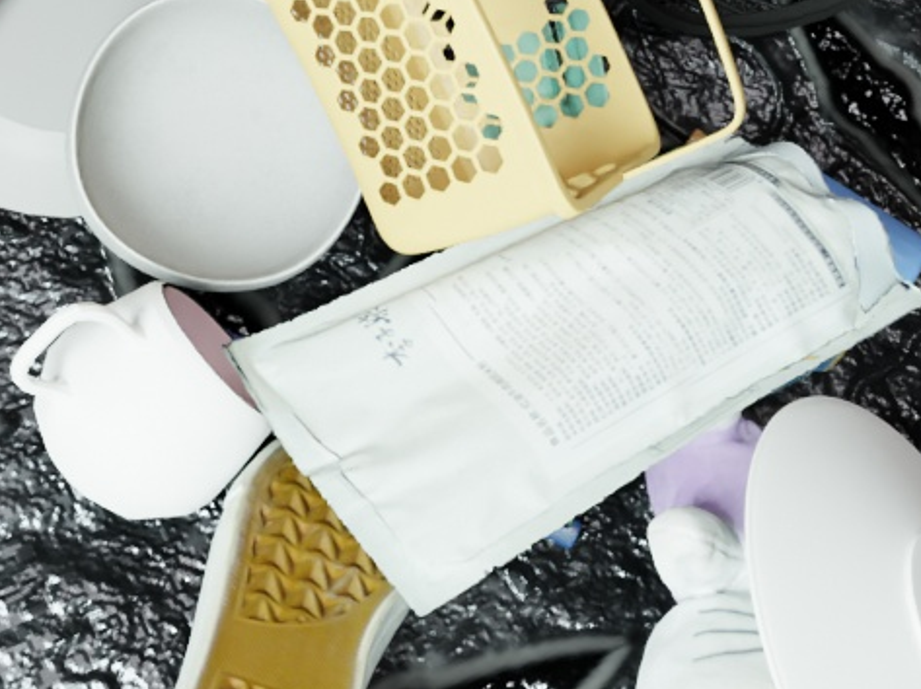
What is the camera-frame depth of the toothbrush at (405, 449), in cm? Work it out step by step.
Edge pixels: (248, 390), (624, 390)
Physical size parallel to the image plane ≈ 16.5 cm
Apparent size = 624 − 248 = 376 px
Focal length ≈ 1790 px
Depth = focal length × physical size ÷ apparent size = 1790 × 16.5 ÷ 376 = 78.6 cm
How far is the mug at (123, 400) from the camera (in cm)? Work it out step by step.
Edge pixels: (83, 303), (188, 516)
Physical size parallel to the image plane ≈ 9.4 cm
Apparent size = √((188 − 83)² + (516 − 303)²) = 237 px
Depth = focal length × physical size ÷ apparent size = 1790 × 9.4 ÷ 237 = 71.0 cm
